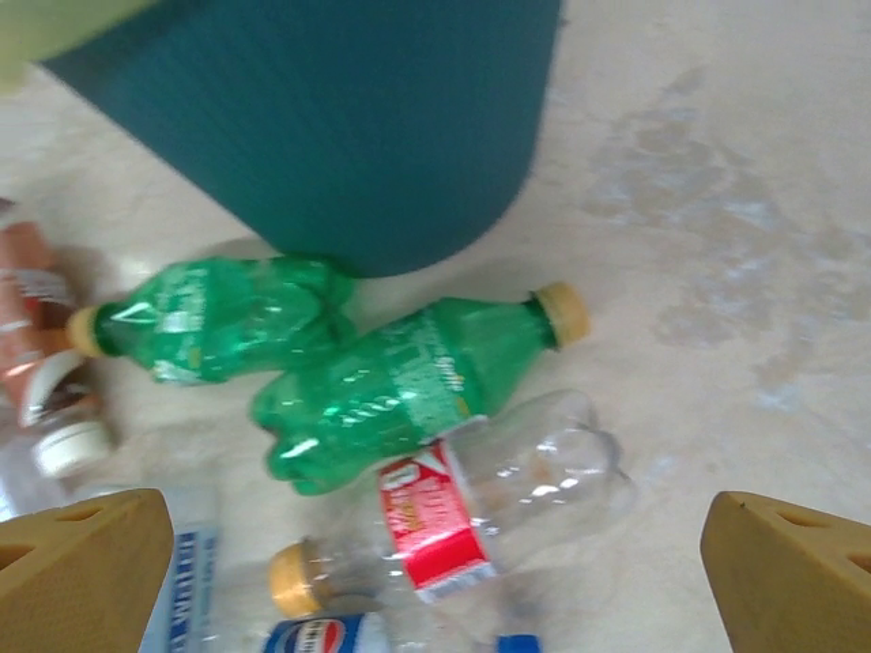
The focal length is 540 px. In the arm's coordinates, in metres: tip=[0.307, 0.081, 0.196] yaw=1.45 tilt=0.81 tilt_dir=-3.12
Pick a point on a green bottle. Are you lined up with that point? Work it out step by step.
Green bottle: pixel (445, 363)
Where the gripper would land if lowered straight down: (483, 512)
Gap right in the image ≈ -0.015 m
Gap up in the image ≈ 0.060 m
Image right, in the arm's axes = (cos(yaw), sin(yaw)) = (cos(1.45), sin(1.45)) = (0.121, 0.993)
Image up, in the arm's axes = (-sin(yaw), cos(yaw)) = (-0.993, 0.121)
Move = gap right × image right + gap up × image up = -0.015 × (0.121, 0.993) + 0.060 × (-0.993, 0.121) = (-0.061, -0.008) m
Target = tip + move = (0.307, 0.081) + (-0.061, -0.008) = (0.246, 0.073) m
Length of the move = √((-0.061)² + (-0.008)²) = 0.062 m
Lined up (within 0.02 m)? 0.062 ≥ 0.02, so no
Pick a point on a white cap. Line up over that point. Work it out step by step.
White cap: pixel (76, 445)
Where the gripper would land if lowered straight down: (483, 512)
Gap right in the image ≈ -0.215 m
Gap up in the image ≈ 0.030 m
Image right, in the arm's axes = (cos(yaw), sin(yaw)) = (cos(1.45), sin(1.45)) = (0.121, 0.993)
Image up, in the arm's axes = (-sin(yaw), cos(yaw)) = (-0.993, 0.121)
Move = gap right × image right + gap up × image up = -0.215 × (0.121, 0.993) + 0.030 × (-0.993, 0.121) = (-0.056, -0.210) m
Target = tip + move = (0.307, 0.081) + (-0.056, -0.210) = (0.251, -0.129) m
Length of the move = √((-0.056)² + (-0.210)²) = 0.217 m
Already lined up (within 0.02 m)? 0.217 ≥ 0.02, so no
